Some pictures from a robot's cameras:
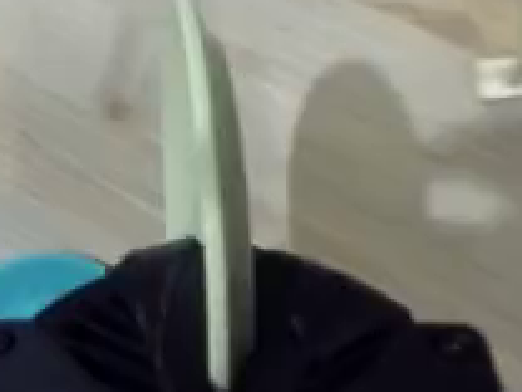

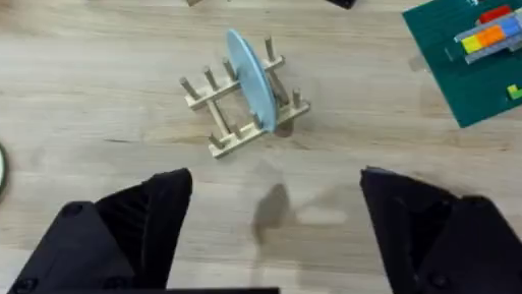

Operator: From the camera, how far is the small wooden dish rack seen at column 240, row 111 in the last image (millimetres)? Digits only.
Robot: 457
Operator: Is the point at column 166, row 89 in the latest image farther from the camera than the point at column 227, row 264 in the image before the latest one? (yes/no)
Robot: Yes.
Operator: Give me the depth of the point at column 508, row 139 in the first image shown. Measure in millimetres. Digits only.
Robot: 376
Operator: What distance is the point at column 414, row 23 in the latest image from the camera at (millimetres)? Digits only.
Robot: 457
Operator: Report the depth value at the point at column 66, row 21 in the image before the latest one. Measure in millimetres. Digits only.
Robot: 403
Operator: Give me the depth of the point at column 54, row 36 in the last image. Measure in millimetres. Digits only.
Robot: 503
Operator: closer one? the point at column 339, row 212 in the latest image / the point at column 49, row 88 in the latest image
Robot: point at column 339, row 212 in the latest image
